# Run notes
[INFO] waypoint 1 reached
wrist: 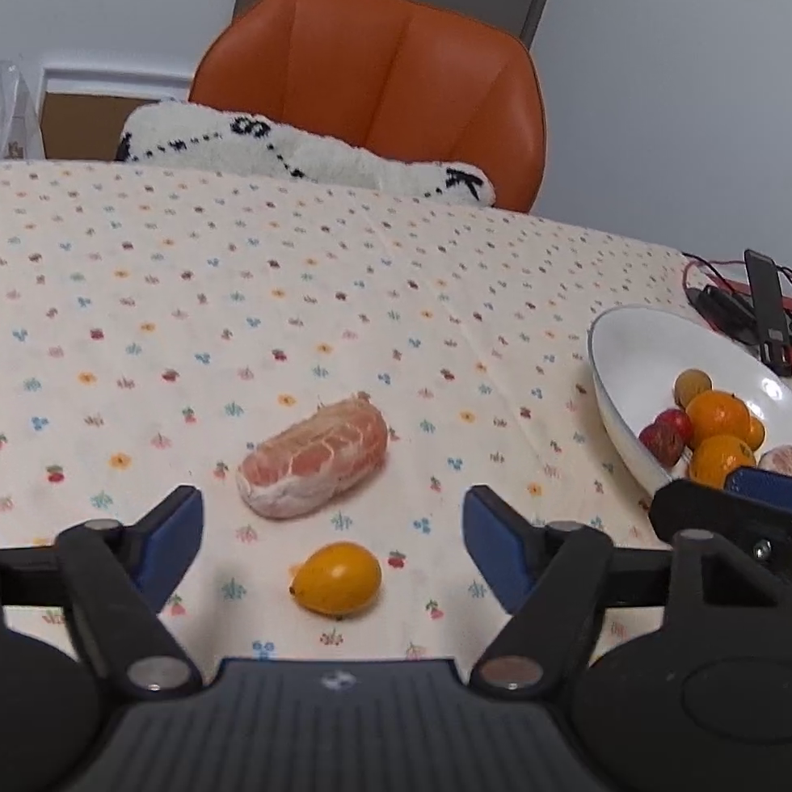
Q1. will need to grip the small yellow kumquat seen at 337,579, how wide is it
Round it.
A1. 3 cm

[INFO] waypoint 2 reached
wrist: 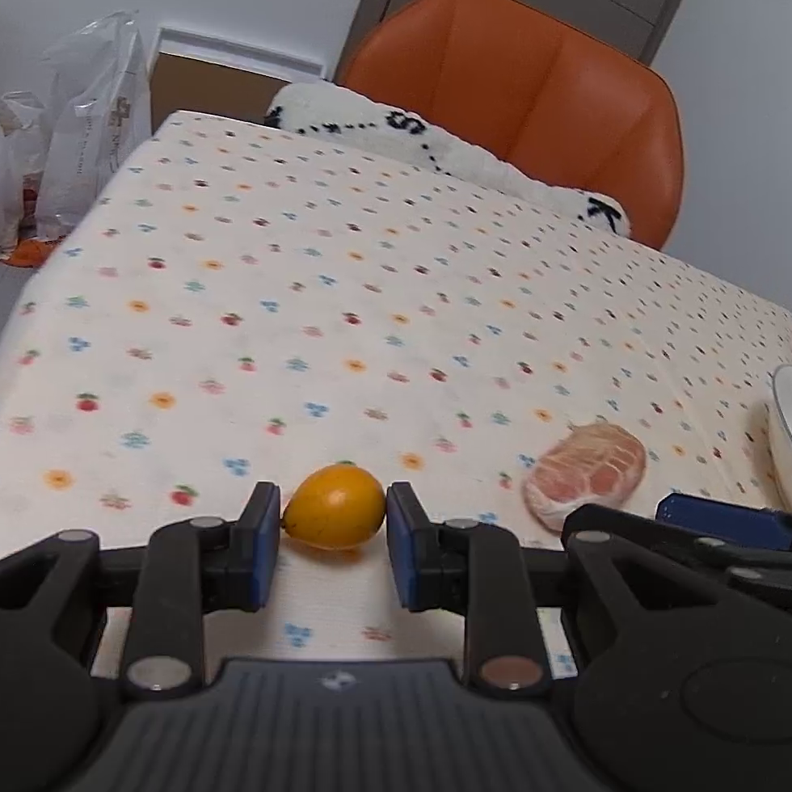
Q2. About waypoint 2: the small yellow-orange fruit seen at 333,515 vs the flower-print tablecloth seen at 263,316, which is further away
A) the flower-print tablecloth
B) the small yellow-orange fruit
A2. A

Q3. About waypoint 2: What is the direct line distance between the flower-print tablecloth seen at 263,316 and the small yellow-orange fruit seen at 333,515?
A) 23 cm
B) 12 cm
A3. B

